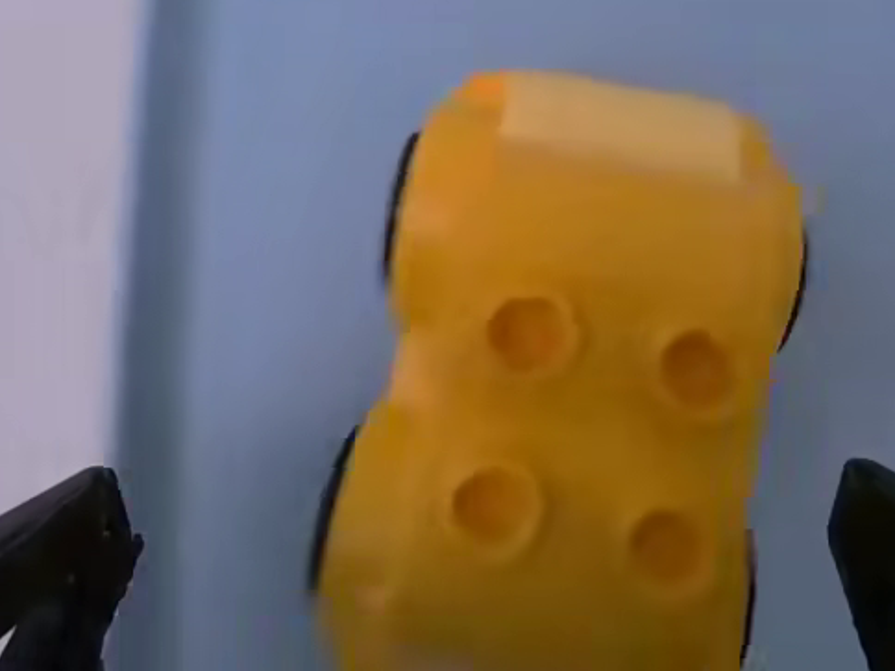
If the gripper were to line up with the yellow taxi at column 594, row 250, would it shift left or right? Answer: Right.
